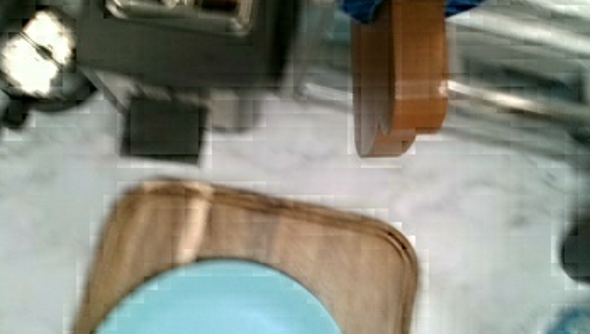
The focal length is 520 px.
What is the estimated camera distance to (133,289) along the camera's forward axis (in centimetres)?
49.9

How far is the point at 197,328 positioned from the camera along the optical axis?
49.5 centimetres

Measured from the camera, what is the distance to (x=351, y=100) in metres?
0.483

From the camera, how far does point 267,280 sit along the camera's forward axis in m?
0.496

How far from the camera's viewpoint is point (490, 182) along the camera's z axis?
56.4 centimetres

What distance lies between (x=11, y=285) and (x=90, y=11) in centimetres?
29.4

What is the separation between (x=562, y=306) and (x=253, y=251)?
0.332 metres

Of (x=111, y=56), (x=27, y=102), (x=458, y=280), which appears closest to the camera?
(x=111, y=56)

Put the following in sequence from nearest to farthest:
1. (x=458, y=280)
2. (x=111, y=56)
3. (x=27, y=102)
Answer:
1. (x=111, y=56)
2. (x=27, y=102)
3. (x=458, y=280)

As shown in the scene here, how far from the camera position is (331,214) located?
0.524 m

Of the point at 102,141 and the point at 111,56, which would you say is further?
the point at 102,141

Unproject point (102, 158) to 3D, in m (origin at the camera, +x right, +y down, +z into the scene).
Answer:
(-0.192, -0.009, 0.522)

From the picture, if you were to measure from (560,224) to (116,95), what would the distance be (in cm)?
47.1

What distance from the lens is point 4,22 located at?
34.0 cm

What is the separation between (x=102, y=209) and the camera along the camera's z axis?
51.7 centimetres

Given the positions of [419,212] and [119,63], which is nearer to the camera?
[119,63]

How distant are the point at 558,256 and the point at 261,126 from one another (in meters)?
0.346

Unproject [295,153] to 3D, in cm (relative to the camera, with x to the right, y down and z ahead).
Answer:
(0.1, -1.4, 54.3)

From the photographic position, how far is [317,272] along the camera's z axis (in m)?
0.520

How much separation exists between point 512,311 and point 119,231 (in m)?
0.408

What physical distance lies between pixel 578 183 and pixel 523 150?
7.6 cm

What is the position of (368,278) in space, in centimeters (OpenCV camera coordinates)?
(7.3, 11.1, 52.5)

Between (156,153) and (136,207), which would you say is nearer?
(156,153)
